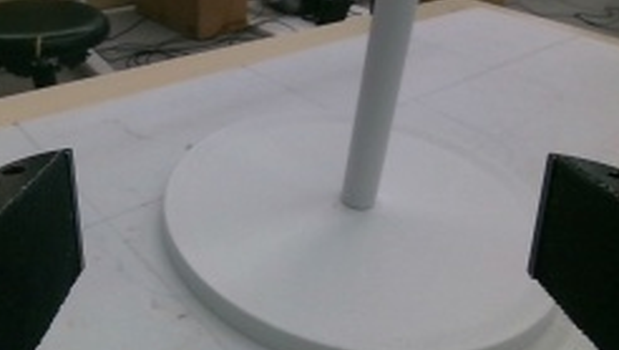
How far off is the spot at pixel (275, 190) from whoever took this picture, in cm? Depth: 29.5 centimetres.
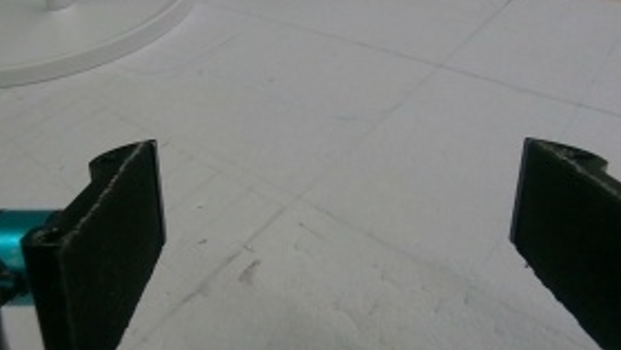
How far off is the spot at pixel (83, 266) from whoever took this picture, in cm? Depth: 6.9 centimetres.
